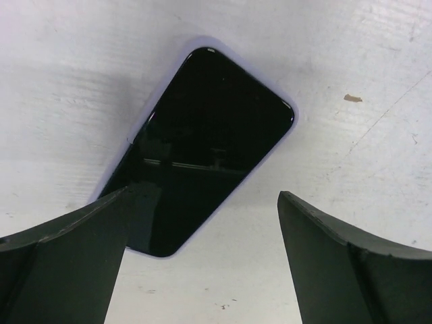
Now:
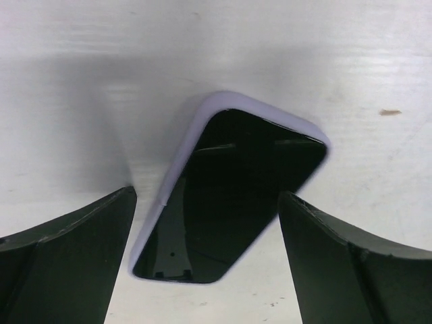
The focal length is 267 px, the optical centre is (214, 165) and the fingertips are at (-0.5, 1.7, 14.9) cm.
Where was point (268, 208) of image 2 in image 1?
[232, 175]
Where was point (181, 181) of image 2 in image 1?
[150, 122]
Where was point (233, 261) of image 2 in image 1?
[190, 234]
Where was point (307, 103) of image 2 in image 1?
[281, 69]
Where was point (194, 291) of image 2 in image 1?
[144, 271]
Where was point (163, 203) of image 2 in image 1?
[129, 141]
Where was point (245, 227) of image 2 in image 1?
[207, 192]
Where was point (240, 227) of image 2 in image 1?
[202, 191]
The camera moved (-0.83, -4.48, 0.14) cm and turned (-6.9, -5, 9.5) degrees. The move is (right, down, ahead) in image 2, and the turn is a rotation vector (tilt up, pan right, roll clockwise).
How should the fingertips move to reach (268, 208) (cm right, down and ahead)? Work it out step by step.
Same point in image 1: (232, 175)
Lens distortion: small
With the camera's turn undone = (232, 175) rotated by (6.9, 5, -9.5) degrees = (254, 138)
Shift in y = 138 - 208 = -70 px
Pixels from centre = 138 - 165 = -27 px
Depth = (focal length * move down - pixels from centre * move ahead) / shift = (267 * (-4.48) - (-27) * 0.14) / (-70) = (-1196.16 - (-3.78)) / (-70) = -1192.38 / (-70) = 17.0 cm
Right of the camera = (x - centre x) * depth / focal length = (268 - 214) * 17.0 / 267 = 3.4 cm
Down from the camera = (y - centre y) * depth / focal length = (208 - 165) * 17.0 / 267 = 2.7 cm
Offset = (right, down, depth) - fingertips = (3.4, 2.7, 17.0) - (-0.5, 1.7, 14.9) = (3.9, 1.0, 2.1) cm
Between the fingers? no
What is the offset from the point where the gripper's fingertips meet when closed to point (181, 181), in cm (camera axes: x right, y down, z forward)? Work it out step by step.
Same point in image 1: (150, 122)
Lens distortion: small
With the camera's turn undone = (150, 122) rotated by (6.9, 5, -9.5) degrees = (164, 99)
Shift in y = 99 - 181 = -82 px
Pixels from centre = 99 - 165 = -66 px
Depth = (focal length * move down - pixels from centre * move ahead) / shift = (267 * (-4.48) - (-66) * 0.14) / (-82) = (-1196.16 - (-9.24)) / (-82) = -1186.92 / (-82) = 14.5 cm
Right of the camera = (x - centre x) * depth / focal length = (181 - 214) * 14.5 / 267 = -1.8 cm
Down from the camera = (y - centre y) * depth / focal length = (181 - 165) * 14.5 / 267 = 0.9 cm
Offset = (right, down, depth) - fingertips = (-1.8, 0.9, 14.5) - (-0.5, 1.7, 14.9) = (-1.3, -0.8, -0.4) cm
Between the fingers? yes
